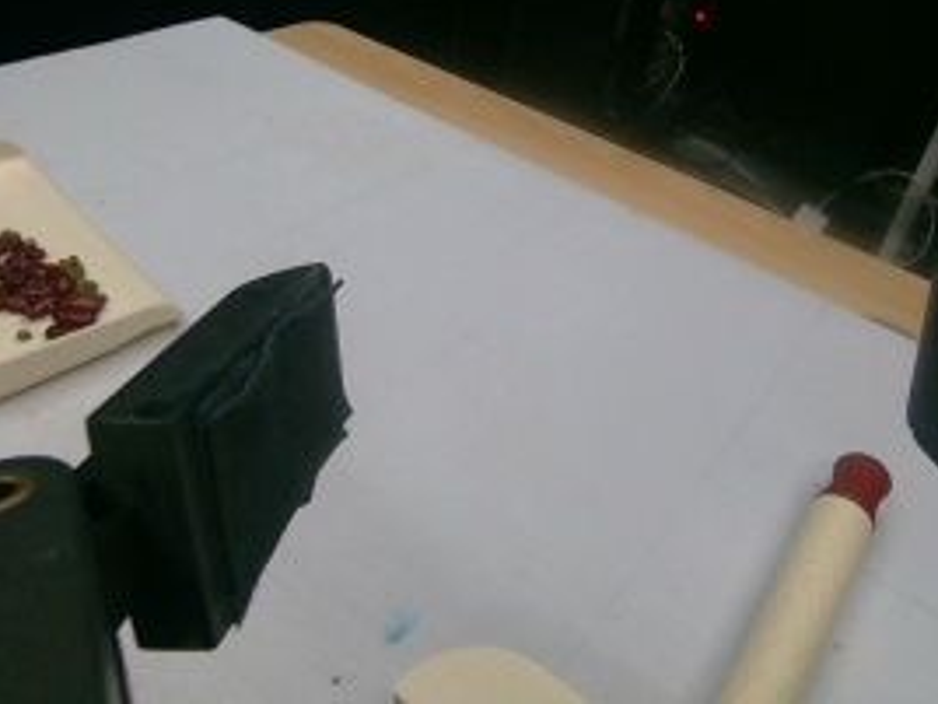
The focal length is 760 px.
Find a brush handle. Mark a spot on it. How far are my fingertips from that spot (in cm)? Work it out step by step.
Where the fingertips would meet: at (625, 327), depth ≈ 11.2 cm
Brush handle: at (848, 502), depth ≈ 26.5 cm
Ahead = object depth - fingertip depth = 26.5 - 11.2 = 15.3 cm
Right of the fingertips ≈ 9.0 cm
Down from the fingertips ≈ 7.0 cm
Straight-line distance = √(ahead² + right² + down²) = √(15.3² + 9.0² + 7.0²) = 19.1 cm
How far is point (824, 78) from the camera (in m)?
1.684
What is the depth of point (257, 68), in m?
0.535
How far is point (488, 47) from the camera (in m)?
1.547
